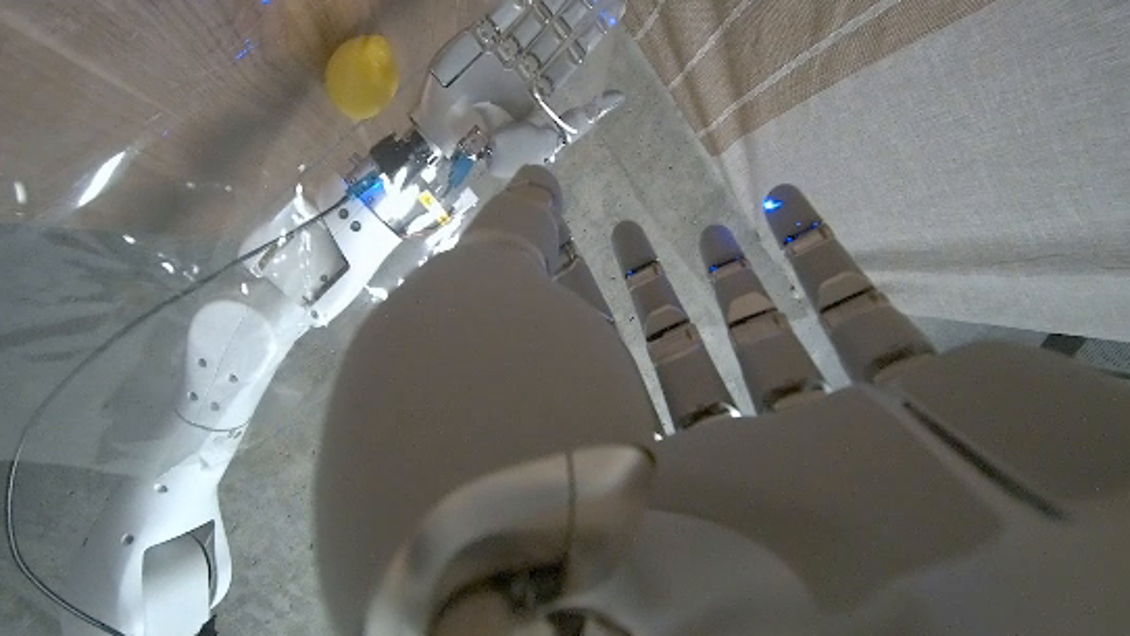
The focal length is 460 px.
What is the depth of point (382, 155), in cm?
34.7
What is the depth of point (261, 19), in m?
0.307
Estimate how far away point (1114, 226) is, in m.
0.477
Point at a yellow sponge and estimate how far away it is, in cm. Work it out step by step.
Pixel: (359, 67)
Edge pixels: (327, 89), (394, 67)
Apparent size = sqrt((394 - 327)**2 + (89 - 67)**2) = 71 px
True size ~ 6.2 cm
Distance from the camera = focal length * true size / apparent size = 460 * 6.2 / 71 = 40.2 cm
